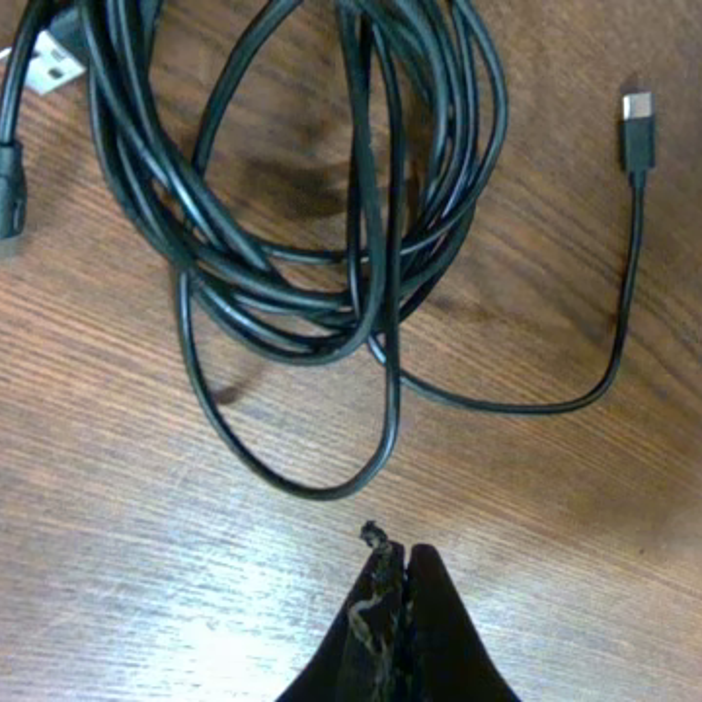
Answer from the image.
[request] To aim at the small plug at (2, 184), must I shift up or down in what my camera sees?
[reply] up
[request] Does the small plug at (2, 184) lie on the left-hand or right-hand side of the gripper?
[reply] left
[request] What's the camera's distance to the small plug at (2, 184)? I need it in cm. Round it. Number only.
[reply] 13
